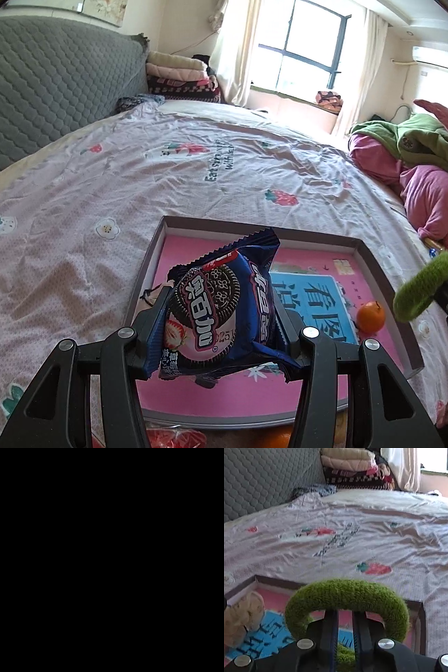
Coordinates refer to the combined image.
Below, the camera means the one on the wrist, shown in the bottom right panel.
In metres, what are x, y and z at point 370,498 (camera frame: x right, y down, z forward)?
(0.227, -0.404, 1.273)

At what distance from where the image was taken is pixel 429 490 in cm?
245.4

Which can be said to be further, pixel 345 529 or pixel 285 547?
pixel 345 529

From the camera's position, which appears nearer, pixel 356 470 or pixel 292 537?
pixel 292 537

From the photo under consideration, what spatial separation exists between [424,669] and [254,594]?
9.46 inches

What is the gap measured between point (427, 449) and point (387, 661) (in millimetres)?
3575

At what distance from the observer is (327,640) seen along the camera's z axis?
8.2 centimetres

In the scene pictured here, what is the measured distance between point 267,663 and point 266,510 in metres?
1.02

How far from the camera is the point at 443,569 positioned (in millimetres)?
408

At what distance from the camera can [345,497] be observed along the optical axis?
1.30m

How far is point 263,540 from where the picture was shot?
0.58m

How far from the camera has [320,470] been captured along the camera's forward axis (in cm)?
176.8

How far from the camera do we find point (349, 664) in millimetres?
119

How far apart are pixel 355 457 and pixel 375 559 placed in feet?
5.21

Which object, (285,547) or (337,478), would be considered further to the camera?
(337,478)

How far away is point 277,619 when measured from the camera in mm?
294

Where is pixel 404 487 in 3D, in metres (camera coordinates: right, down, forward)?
(0.858, -0.898, 2.320)
